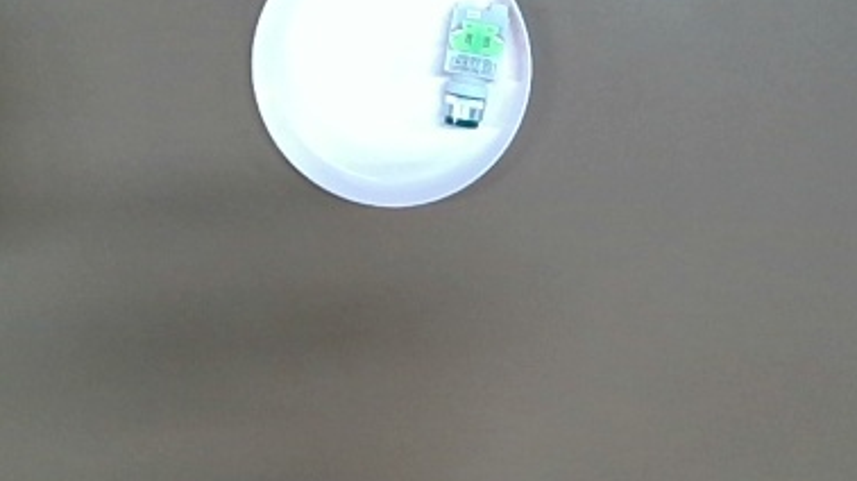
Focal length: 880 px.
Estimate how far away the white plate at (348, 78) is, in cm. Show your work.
Real size ≈ 18.4 cm
Edges: (252, 65), (531, 65)
Size in pixels = 531 - 252 = 279 px
Depth = focal length · real size / size in pixels = 880 · 18.4 / 279 = 58.0 cm
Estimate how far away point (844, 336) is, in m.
0.63
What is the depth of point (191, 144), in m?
0.60
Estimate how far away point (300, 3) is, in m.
0.58
